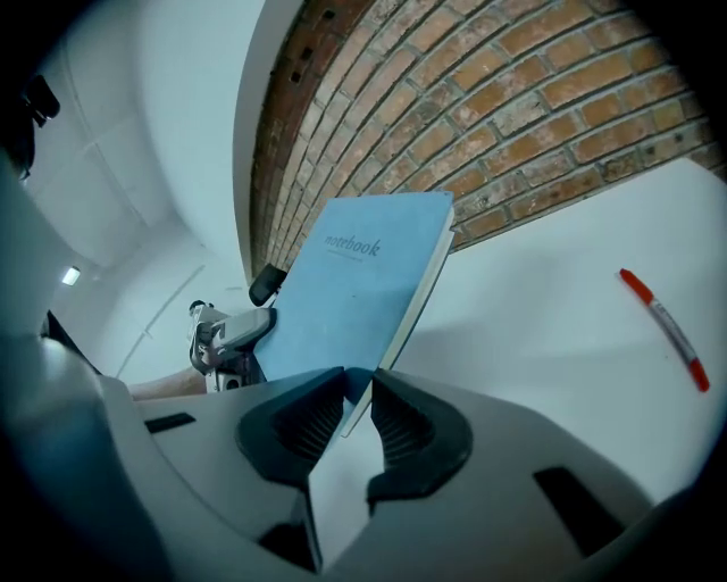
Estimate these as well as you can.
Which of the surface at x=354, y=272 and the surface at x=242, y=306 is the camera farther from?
The surface at x=242, y=306.
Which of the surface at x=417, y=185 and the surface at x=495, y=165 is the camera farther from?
The surface at x=417, y=185.
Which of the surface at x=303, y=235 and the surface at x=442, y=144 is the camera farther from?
The surface at x=303, y=235.
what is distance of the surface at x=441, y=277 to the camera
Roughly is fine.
Roughly 339 mm.
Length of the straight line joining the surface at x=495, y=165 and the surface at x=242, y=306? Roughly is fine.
Roughly 2750 mm.
